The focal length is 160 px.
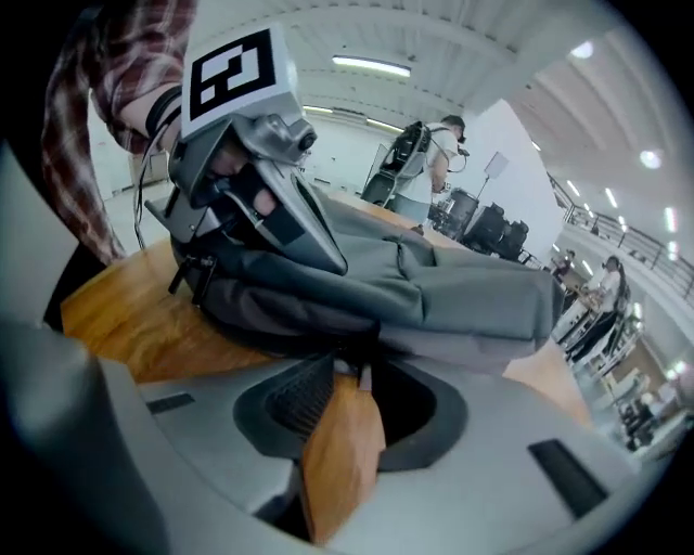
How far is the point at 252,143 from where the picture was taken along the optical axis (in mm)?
73

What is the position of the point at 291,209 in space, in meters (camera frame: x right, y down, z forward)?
(-0.038, -0.040, 0.099)

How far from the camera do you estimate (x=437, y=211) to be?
161.2 centimetres

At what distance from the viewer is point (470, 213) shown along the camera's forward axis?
8.797 ft

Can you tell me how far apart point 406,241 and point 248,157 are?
0.910ft

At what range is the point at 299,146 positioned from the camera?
119 millimetres

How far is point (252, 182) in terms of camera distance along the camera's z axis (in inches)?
3.51

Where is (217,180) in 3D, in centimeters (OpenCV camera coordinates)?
(-9.2, -6.2, 8.6)

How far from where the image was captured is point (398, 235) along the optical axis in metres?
0.302

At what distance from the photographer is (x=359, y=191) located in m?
6.158

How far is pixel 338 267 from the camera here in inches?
5.38

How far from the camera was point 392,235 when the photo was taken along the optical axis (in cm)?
29.9

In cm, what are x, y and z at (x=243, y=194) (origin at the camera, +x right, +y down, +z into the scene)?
(-7.1, -5.1, 9.2)
